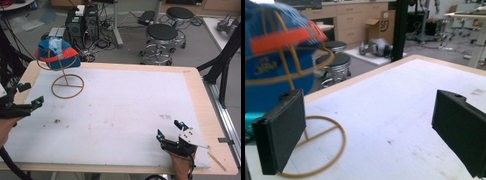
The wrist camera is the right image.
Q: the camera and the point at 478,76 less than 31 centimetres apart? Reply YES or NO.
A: NO
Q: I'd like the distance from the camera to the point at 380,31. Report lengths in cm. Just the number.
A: 304.6
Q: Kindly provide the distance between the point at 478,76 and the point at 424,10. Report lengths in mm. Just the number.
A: 3411
